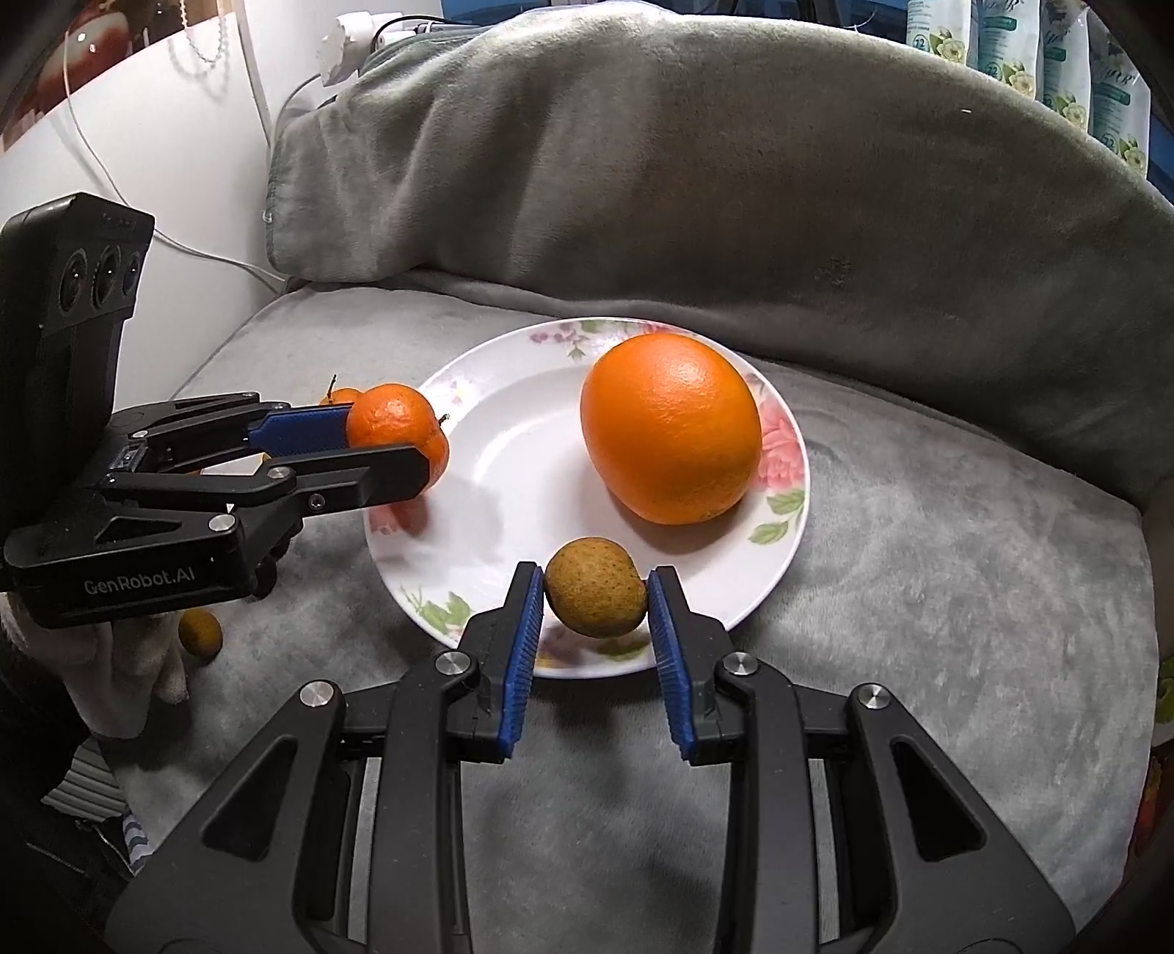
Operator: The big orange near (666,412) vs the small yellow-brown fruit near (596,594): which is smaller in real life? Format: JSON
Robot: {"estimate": "small yellow-brown fruit"}
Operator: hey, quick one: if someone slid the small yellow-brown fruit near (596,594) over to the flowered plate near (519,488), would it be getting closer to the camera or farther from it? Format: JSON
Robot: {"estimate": "farther"}
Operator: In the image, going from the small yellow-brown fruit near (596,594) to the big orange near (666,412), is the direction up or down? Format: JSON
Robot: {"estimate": "up"}
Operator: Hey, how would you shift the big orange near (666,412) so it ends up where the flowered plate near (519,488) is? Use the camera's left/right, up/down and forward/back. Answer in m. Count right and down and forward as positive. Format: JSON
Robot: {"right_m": -0.054, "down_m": 0.027, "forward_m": 0.056}
